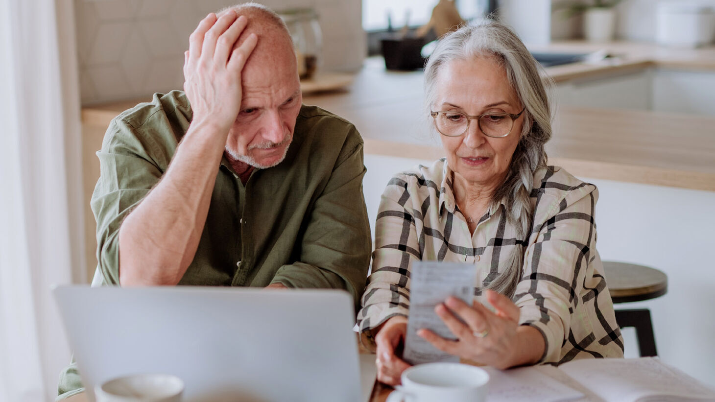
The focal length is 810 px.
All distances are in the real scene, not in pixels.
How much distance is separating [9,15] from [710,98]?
118 inches

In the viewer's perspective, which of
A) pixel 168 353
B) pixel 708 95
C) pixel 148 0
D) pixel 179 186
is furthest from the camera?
pixel 708 95

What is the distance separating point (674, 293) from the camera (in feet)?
7.41

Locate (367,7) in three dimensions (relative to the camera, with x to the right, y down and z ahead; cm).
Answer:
(5, -99, 412)

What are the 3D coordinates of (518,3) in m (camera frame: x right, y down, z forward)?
(0.93, -1.14, 4.68)

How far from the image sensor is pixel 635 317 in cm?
207

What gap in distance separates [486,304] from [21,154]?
59.0 inches

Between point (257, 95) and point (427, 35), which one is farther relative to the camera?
point (427, 35)

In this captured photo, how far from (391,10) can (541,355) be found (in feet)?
11.0

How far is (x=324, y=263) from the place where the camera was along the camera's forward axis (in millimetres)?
1374

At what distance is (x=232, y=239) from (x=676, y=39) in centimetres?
358

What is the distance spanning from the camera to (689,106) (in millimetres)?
3799

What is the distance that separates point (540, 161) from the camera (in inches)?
56.5

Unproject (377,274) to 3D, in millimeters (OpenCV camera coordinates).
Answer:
(34, 124, 1360)

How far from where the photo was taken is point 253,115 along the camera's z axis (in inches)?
52.6

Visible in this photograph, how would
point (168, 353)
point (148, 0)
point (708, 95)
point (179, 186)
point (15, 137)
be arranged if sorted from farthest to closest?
point (708, 95) > point (148, 0) > point (15, 137) > point (179, 186) > point (168, 353)

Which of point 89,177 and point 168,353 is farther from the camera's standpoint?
point 89,177

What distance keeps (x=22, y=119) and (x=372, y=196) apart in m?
1.06

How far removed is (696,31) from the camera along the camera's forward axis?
13.9ft

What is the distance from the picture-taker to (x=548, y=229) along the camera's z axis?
1337 mm

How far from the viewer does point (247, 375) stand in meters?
0.95

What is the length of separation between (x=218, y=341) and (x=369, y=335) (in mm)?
379

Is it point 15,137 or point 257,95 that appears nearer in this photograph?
point 257,95
